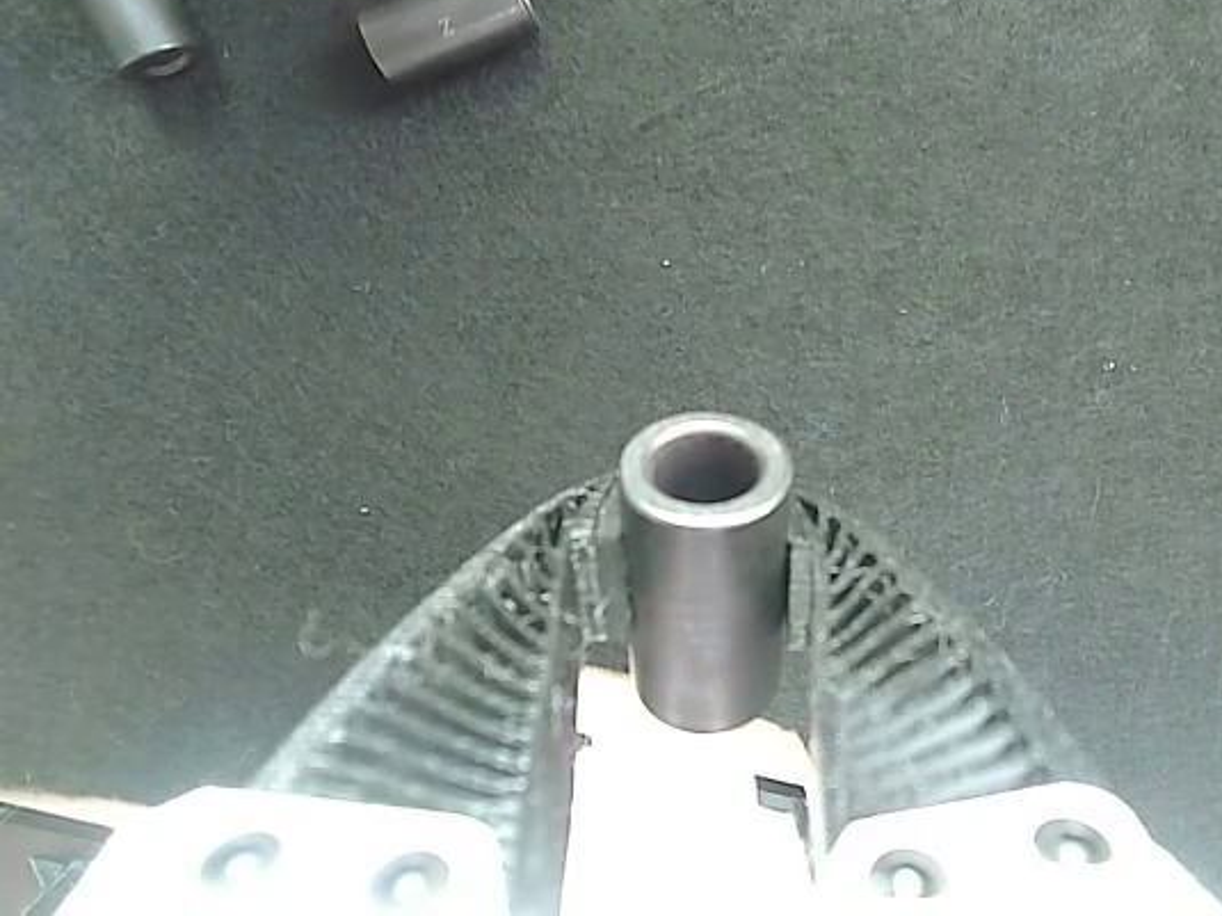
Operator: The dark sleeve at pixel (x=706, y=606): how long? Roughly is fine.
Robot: The estimated length of the dark sleeve at pixel (x=706, y=606) is 4 centimetres.
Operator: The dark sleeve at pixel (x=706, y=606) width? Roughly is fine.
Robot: The dark sleeve at pixel (x=706, y=606) has a width of 2 centimetres.
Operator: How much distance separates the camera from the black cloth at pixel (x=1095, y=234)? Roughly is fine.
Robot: Looking through the camera, the black cloth at pixel (x=1095, y=234) is about 25 centimetres away.
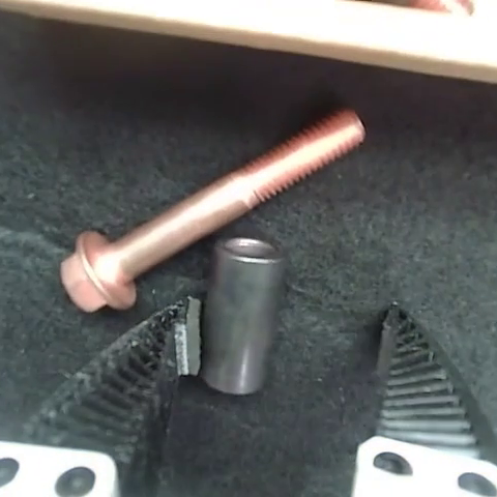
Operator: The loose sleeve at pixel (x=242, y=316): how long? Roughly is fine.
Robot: The estimated length of the loose sleeve at pixel (x=242, y=316) is 4 centimetres.
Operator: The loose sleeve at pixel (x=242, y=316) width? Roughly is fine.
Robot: The loose sleeve at pixel (x=242, y=316) has a width of 2 centimetres.
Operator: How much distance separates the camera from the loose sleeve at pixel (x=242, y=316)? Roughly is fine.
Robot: Looking through the camera, the loose sleeve at pixel (x=242, y=316) is about 13 centimetres away.
